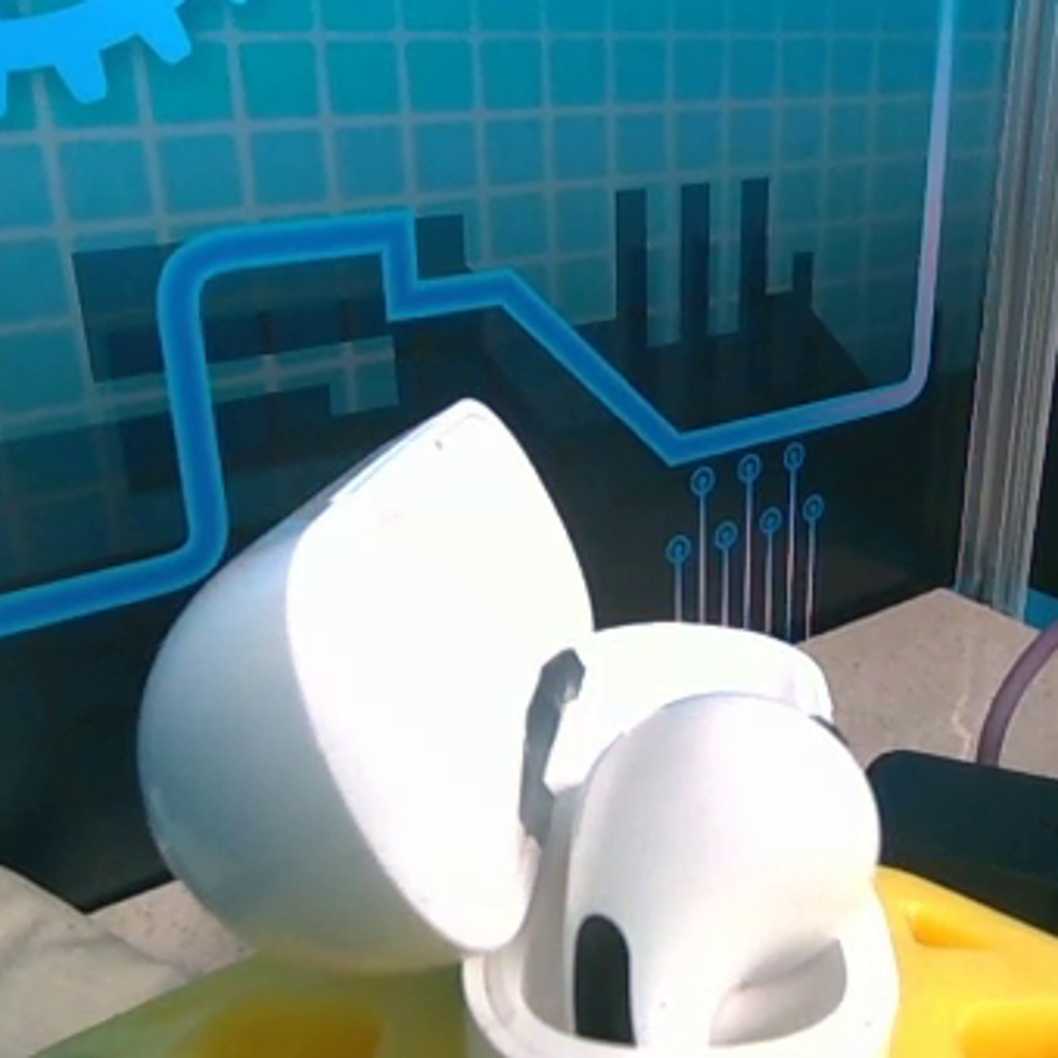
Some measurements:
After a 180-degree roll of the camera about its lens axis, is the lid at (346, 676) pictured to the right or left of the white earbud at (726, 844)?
Right
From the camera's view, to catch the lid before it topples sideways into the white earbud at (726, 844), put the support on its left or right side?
Right
